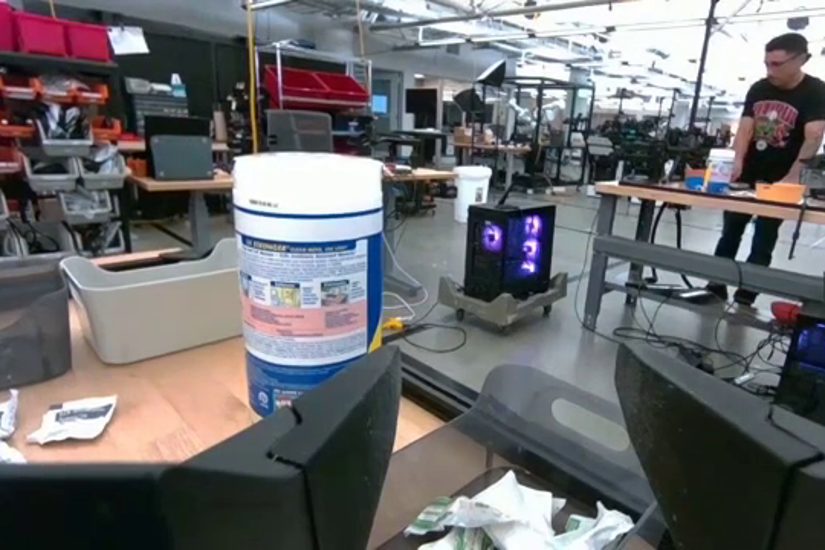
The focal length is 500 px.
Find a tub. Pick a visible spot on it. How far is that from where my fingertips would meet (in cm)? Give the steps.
Where the fingertips would meet: at (505, 362), depth ≈ 10.9 cm
Tub: at (307, 281), depth ≈ 35.4 cm
Forward = object depth − fingertip depth = 35.4 − 10.9 = 24.5 cm
Right of the fingertips ≈ -11.8 cm
Down from the fingertips ≈ -1.6 cm
Distance = √(forward² + right² + down²) = √(24.5² + (-11.8)² + (-1.6)²) = 27.2 cm
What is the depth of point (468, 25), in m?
5.22
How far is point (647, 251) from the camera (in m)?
2.37
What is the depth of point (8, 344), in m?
0.43
